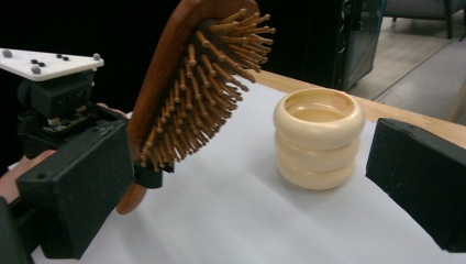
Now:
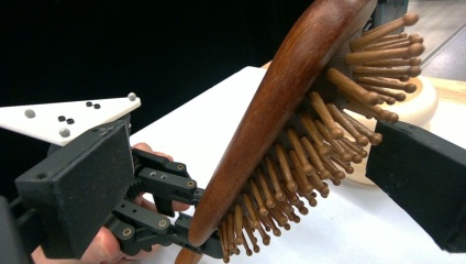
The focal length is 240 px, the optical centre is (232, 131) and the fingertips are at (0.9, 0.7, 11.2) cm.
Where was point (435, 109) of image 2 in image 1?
[362, 127]
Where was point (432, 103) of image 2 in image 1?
[360, 121]
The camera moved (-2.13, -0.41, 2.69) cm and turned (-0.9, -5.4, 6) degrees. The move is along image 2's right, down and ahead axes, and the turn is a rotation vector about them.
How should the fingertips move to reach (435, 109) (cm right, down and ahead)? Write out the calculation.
Match in image 1: (362, 127)
Lens distortion: small
With the camera's turn undone = (362, 127) rotated by (0.9, 5.4, -6) degrees = (392, 107)
Parallax in x = 392 − 435 = -43 px
Pixels from centre = 392 − 232 = 160 px
Depth = (focal length × move right − pixels from centre × move ahead) / parallax = (240 × (-2.13) − 160 × 2.69) / (-43) = (-511.2 − 430.4) / (-43) = -941.6 / (-43) = 21.9 cm
Right of the camera ≈ 18.8 cm
Down from the camera ≈ -2.0 cm
From the fingertips = (right, down, depth) − fingertips = (18.8, -2.0, 21.9) − (0.9, 0.7, 11.2) = (17.9, -2.7, 10.7) cm
Is that point where the fingertips would close? no
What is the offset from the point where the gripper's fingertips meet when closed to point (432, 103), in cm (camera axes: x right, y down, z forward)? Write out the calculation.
Match in image 1: (360, 121)
Lens distortion: small
With the camera's turn undone = (360, 121) rotated by (0.9, 5.4, -6) degrees = (389, 101)
Parallax in x = 389 − 432 = -43 px
Pixels from centre = 389 − 232 = 157 px
Depth = (focal length × move right − pixels from centre × move ahead) / parallax = (240 × (-2.13) − 157 × 2.69) / (-43) = (-511.2 − 422.33) / (-43) = -933.53 / (-43) = 21.7 cm
Right of the camera ≈ 18.3 cm
Down from the camera ≈ -2.5 cm
From the fingertips = (right, down, depth) − fingertips = (18.3, -2.5, 21.7) − (0.9, 0.7, 11.2) = (17.4, -3.2, 10.5) cm
Is that point where the fingertips would close? no
